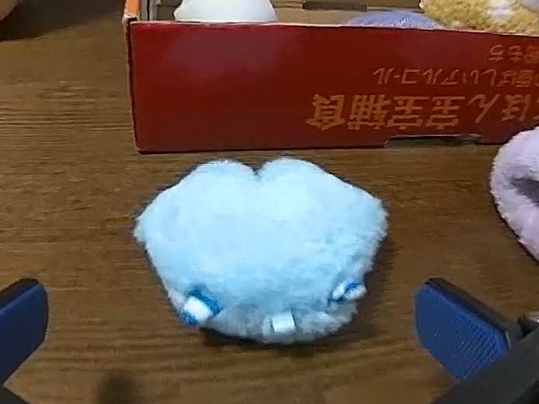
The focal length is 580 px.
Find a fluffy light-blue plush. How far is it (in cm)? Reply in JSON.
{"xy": [259, 255], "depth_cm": 18.1}
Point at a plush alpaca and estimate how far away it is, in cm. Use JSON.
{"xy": [508, 1], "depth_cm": 38.3}
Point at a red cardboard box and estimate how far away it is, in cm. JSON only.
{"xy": [306, 81], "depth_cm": 27.1}
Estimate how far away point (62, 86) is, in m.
0.348
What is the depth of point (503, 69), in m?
0.278
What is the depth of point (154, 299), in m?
0.208
